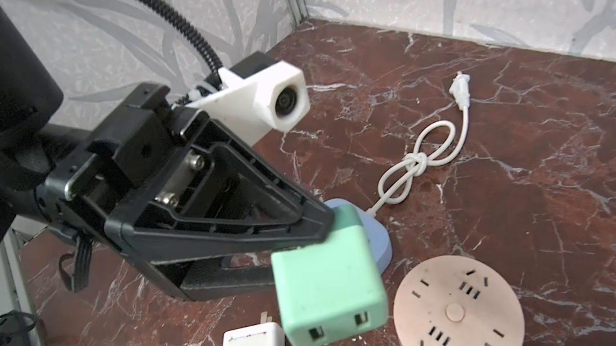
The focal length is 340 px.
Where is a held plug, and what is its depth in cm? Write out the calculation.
Position in the image: (329, 292)
Opposite edges: (276, 294), (375, 262)
Size in the image = sqrt((375 - 276)^2 + (294 - 262)^2) = 104 px
Real size: about 4.0 cm
Depth = focal length * real size / size in the image = 340 * 4.0 / 104 = 13.1 cm
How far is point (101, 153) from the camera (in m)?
0.142
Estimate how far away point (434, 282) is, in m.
0.305
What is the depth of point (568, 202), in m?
0.347
